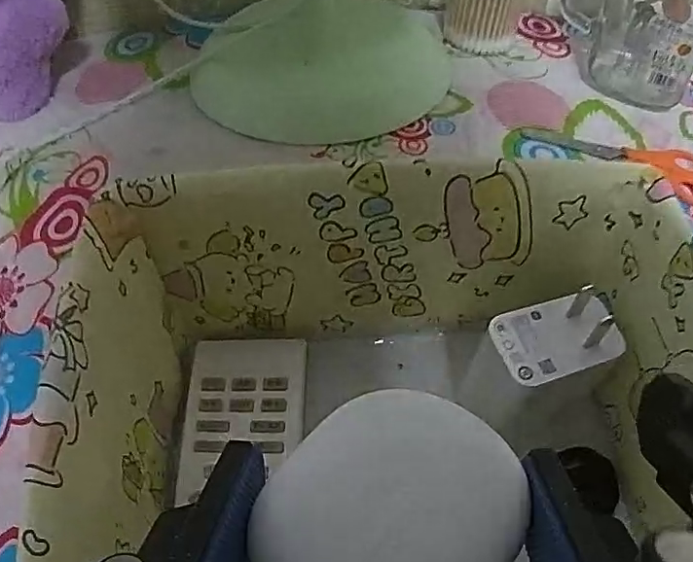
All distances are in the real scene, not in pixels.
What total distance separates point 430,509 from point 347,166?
0.119 metres

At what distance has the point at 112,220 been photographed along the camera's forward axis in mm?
183

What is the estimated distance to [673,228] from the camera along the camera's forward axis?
0.181 metres

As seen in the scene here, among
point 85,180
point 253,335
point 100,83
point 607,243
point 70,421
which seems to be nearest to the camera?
point 70,421

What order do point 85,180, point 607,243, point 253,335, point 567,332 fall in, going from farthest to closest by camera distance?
point 85,180
point 253,335
point 607,243
point 567,332

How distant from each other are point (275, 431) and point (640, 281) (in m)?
0.143

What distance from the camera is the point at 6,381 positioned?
0.834ft

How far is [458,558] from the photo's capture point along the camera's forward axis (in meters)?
0.094

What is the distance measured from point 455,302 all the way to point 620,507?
0.352 ft

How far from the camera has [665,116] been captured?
1.246 ft

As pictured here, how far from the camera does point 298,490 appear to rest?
10.4cm

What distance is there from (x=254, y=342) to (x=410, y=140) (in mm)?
176

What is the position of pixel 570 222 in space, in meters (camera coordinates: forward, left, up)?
(0.207, -0.082, 0.022)

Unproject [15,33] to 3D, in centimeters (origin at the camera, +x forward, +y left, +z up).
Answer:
(33.7, 22.7, 16.9)

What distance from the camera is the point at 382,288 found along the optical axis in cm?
22.6

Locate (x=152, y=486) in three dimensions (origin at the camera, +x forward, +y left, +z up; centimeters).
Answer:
(18.7, 6.7, -6.9)

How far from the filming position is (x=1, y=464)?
228 mm

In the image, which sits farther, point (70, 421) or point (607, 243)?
point (607, 243)

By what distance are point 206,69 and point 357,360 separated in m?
0.244

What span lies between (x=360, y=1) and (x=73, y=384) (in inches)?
14.55

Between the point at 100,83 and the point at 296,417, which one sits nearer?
the point at 296,417

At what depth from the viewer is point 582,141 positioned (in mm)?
357

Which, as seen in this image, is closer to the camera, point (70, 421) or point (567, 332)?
point (70, 421)
